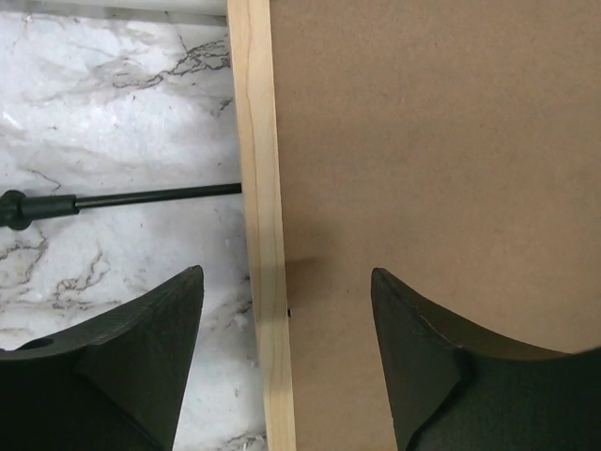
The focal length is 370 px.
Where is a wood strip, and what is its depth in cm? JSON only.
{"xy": [249, 19], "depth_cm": 13.0}
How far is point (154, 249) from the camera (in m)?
0.179
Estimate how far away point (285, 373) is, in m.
0.185
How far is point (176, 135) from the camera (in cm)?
17.0
